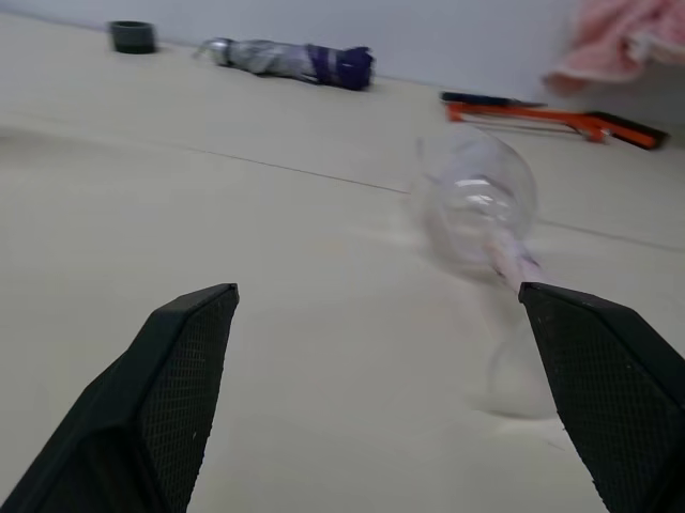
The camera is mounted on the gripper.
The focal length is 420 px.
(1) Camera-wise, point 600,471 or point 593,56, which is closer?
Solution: Point 600,471
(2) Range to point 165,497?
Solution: 6.2 cm
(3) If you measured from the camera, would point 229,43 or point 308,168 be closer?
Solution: Point 308,168
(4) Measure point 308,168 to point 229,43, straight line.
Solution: 34.6 cm
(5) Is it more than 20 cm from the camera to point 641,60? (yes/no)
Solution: Yes
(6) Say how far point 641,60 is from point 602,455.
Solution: 58.9 cm
